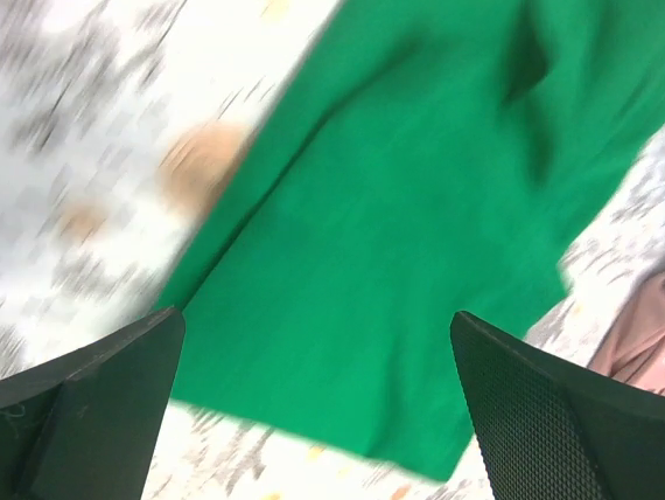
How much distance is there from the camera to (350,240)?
22.3cm

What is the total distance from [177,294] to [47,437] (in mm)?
122

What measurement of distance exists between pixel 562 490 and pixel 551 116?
208mm

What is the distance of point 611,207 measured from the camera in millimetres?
364

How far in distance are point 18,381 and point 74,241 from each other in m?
0.10

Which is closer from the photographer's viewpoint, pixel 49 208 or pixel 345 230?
pixel 49 208

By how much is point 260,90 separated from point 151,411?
0.12m

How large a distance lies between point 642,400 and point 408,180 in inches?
6.39

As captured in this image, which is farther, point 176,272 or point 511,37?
point 511,37

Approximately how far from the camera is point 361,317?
0.25m

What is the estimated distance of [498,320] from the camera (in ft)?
1.02

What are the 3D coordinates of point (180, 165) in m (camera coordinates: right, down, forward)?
(-0.059, -0.032, 0.175)

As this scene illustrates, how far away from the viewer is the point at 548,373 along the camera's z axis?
9.1 cm

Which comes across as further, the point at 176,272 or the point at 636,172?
the point at 636,172

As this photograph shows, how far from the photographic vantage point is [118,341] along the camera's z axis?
108 mm

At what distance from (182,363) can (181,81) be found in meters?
0.12

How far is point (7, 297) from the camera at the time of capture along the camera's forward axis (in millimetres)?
161

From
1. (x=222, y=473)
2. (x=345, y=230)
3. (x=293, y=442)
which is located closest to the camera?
(x=345, y=230)

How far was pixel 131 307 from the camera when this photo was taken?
7.38 inches

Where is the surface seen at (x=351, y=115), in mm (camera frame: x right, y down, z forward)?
(8, -58, 199)

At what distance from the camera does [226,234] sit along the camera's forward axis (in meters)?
0.19

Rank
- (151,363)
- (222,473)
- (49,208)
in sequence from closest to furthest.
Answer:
(151,363) < (49,208) < (222,473)

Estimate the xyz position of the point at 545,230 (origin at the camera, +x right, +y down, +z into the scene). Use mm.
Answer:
(139, -12, 303)
